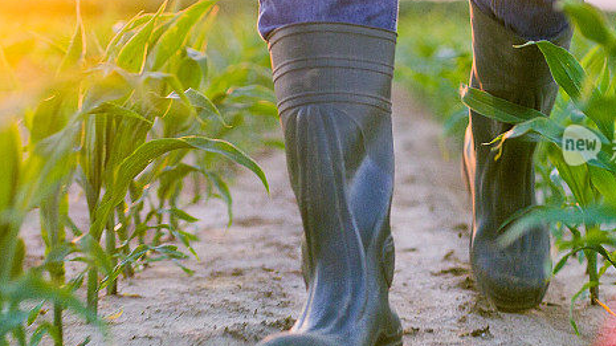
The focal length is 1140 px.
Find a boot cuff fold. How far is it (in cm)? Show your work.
Pixel: (331, 65)
Edge pixels: (270, 62), (391, 66)
Span in pixels = √((391 − 270)² + (66 − 62)²) = 121 px
True span ≈ 13.5 cm
Depth = focal length × true span ÷ span in pixels = 1140 × 13.5 ÷ 121 = 127.2 cm
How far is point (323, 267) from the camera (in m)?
1.234
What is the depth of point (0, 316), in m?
1.023
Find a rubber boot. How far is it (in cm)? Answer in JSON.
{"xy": [337, 211], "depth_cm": 123.8}
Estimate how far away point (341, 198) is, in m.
1.242
